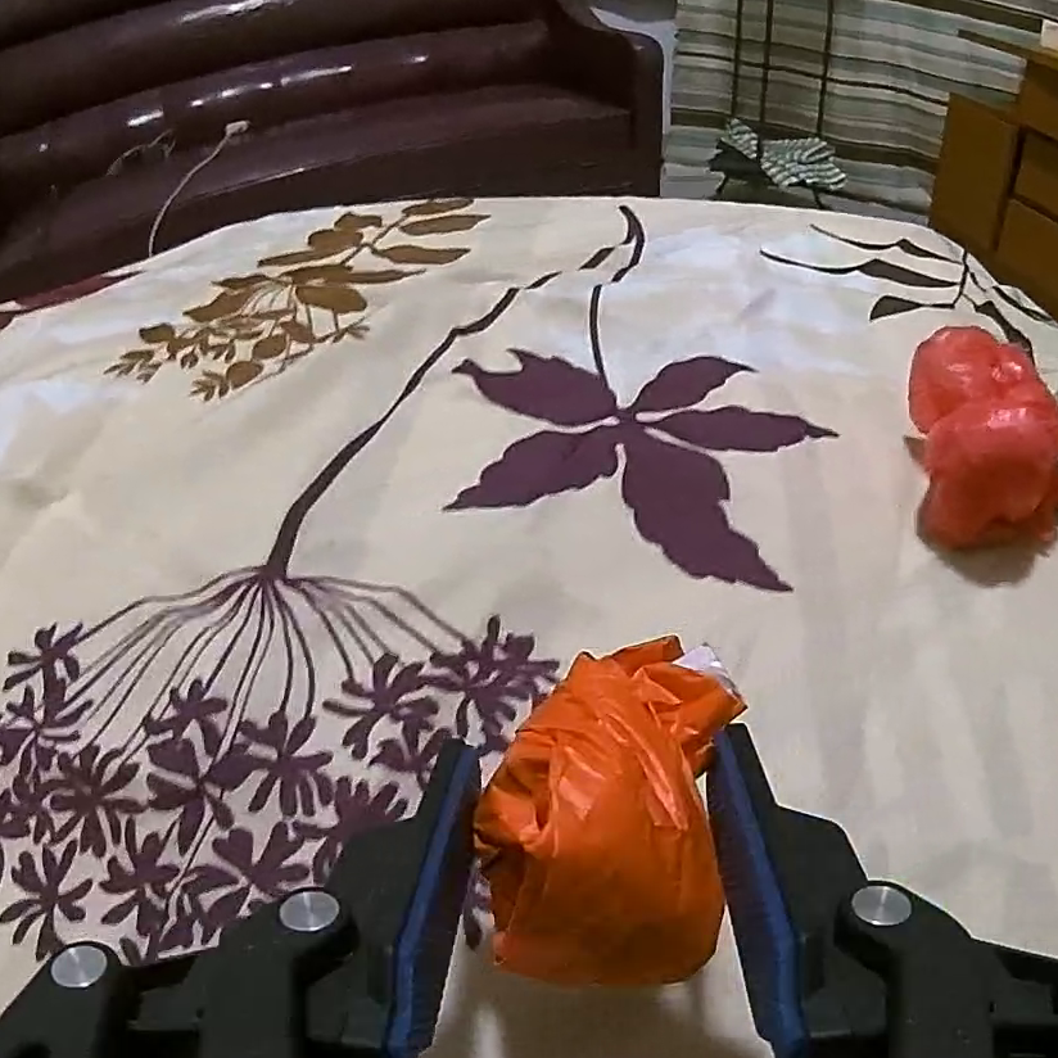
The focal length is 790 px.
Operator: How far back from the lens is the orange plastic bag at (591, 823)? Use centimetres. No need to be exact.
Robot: Roughly 10 cm.
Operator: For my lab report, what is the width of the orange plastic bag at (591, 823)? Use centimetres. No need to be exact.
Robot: Close to 3 cm.
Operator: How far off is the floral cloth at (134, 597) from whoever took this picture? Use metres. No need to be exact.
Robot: 0.20 m, roughly.
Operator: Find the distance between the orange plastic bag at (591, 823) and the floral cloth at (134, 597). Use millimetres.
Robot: ~165 mm
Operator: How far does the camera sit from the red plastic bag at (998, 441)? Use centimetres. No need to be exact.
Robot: I'd say 20 cm.
